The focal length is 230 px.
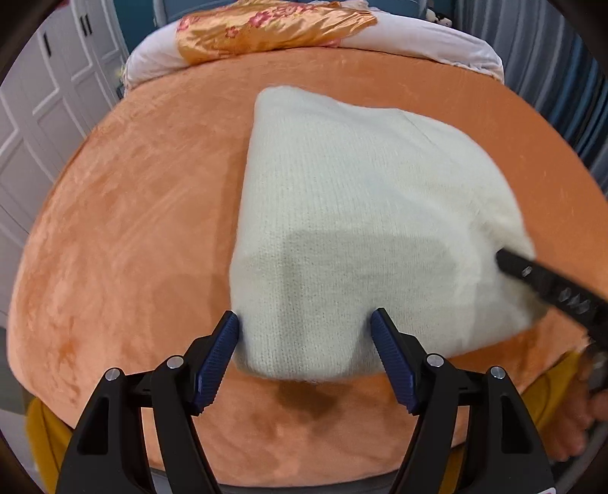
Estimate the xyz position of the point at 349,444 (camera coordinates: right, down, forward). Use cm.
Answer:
(3.1, 13.4, 12.7)

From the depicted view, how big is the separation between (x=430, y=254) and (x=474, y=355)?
11.0 cm

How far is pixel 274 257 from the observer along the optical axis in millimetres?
110

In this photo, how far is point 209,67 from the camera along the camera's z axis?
569 mm

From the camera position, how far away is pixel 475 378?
2.41 inches

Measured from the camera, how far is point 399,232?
0.121 meters

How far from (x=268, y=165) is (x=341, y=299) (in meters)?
0.089

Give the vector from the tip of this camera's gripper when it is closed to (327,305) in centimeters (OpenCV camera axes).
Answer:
(1.1, -1.2, -2.1)

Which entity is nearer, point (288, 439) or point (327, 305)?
point (327, 305)

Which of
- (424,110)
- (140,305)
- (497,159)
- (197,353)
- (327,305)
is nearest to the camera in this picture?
(197,353)

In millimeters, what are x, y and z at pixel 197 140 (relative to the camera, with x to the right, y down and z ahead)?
(-168, -181, 306)

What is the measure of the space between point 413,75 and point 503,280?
1.949 feet

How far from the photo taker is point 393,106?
0.323 meters

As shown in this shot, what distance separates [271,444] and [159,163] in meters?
0.375

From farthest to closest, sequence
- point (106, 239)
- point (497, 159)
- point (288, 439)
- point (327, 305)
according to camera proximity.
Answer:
point (497, 159) → point (106, 239) → point (288, 439) → point (327, 305)

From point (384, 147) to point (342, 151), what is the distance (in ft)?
0.119

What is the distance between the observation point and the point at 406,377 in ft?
0.221

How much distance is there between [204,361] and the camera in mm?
72

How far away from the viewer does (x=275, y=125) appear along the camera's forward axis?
0.155m

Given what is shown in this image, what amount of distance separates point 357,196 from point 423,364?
0.093 metres

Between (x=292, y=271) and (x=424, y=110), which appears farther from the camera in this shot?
(x=424, y=110)

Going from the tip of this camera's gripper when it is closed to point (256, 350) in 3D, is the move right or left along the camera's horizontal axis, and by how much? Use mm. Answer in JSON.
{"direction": "left", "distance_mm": 22}

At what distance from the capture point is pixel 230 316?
104mm

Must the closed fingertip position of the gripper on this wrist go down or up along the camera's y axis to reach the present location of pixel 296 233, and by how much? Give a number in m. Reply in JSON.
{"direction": "up", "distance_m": 0.046}

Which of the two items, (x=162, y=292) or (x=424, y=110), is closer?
(x=162, y=292)

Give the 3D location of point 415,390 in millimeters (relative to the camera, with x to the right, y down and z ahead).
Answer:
(35, 43, 61)

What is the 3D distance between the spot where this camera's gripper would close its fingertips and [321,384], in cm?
6.0
